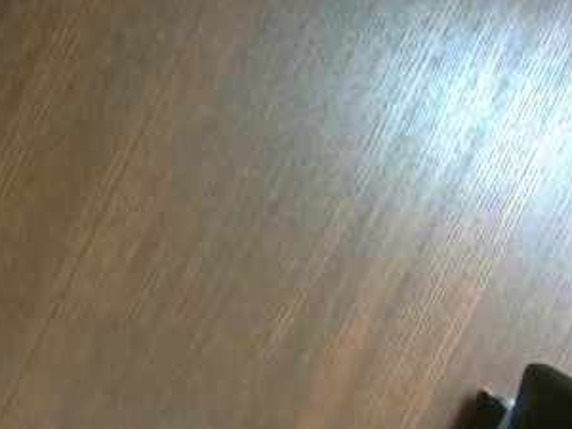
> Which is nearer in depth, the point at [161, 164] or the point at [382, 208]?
point at [161, 164]
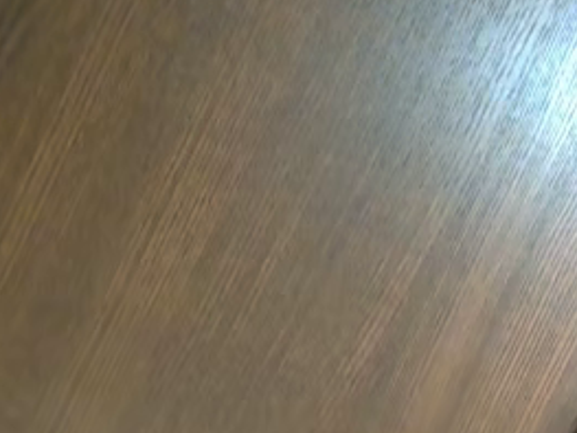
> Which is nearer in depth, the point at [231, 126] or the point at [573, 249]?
point at [231, 126]
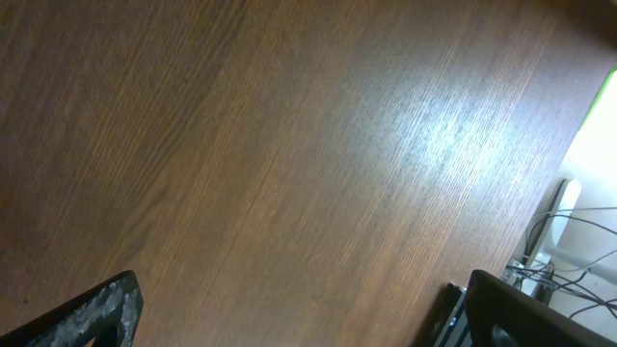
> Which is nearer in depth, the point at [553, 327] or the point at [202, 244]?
point at [553, 327]
